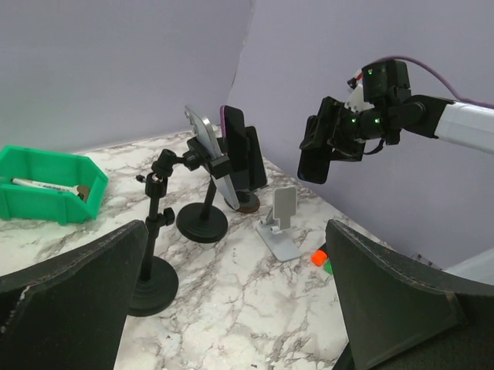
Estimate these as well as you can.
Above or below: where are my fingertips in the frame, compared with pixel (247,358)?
above
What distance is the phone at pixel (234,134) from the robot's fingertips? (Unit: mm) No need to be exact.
392
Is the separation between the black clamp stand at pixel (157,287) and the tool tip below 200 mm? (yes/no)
no
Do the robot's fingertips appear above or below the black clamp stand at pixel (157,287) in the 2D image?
above
